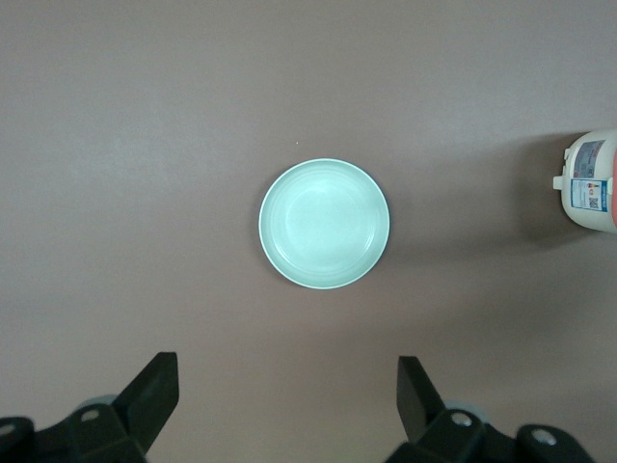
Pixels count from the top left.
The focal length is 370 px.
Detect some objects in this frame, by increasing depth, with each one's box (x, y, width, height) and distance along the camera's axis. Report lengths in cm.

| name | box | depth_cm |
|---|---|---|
| white plastic container | [553, 129, 64, 104] | 48.0 |
| light turquoise plate | [259, 159, 130, 130] | 54.6 |

